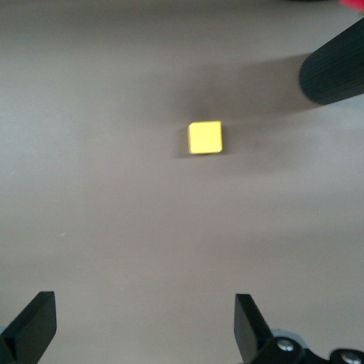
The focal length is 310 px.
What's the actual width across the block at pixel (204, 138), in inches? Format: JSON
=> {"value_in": 2.2}
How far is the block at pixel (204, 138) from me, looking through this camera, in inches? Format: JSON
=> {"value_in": 19.7}
